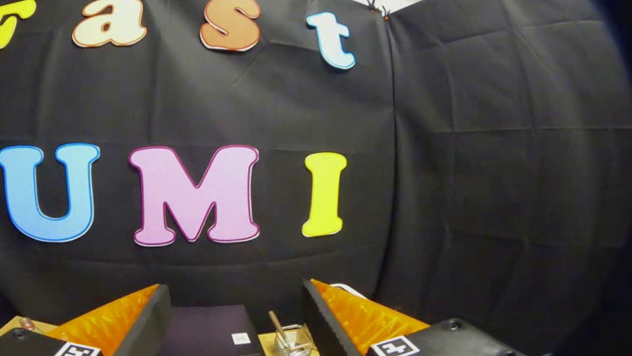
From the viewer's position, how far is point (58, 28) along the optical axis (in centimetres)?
39.6

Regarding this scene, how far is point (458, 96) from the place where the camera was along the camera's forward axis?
0.81 m

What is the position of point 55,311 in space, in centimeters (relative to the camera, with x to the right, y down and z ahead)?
(-69.7, 49.4, 43.1)

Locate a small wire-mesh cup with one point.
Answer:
[294, 346]

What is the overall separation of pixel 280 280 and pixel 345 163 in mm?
448

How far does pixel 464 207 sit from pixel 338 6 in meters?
0.93

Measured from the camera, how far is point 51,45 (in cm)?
39.4

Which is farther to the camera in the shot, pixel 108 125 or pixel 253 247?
pixel 253 247

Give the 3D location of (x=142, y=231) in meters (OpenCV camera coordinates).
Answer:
(-0.417, 0.163, 0.574)

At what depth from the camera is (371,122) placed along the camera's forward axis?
909 mm

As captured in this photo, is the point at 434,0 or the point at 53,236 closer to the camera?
the point at 53,236

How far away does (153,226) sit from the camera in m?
0.59

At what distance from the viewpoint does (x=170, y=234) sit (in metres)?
0.61

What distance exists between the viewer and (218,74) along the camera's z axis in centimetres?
64.9

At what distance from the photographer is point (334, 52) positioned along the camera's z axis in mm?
828

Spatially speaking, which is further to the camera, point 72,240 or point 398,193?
point 398,193

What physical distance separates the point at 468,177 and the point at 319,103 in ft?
1.86

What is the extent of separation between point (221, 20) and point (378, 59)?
0.58 meters
